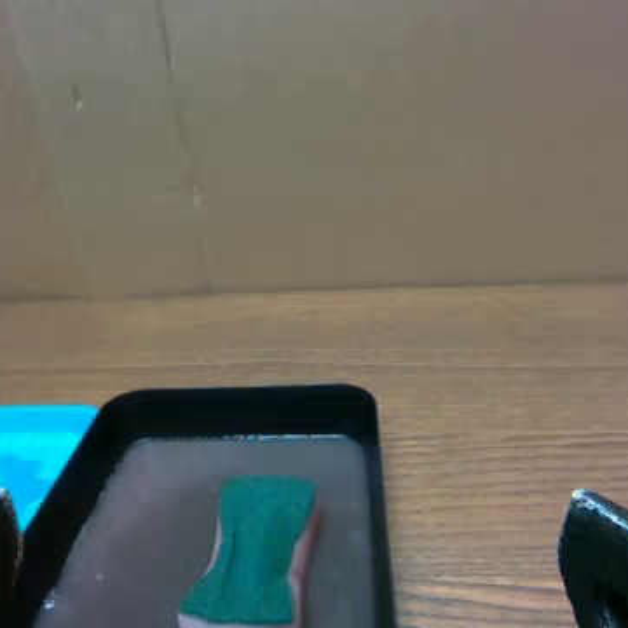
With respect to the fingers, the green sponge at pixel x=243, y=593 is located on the left.
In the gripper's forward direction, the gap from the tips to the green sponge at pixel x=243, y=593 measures 11.2 centimeters.
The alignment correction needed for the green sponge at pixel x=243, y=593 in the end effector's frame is 2.1 centimeters to the left and 15.7 centimeters down.
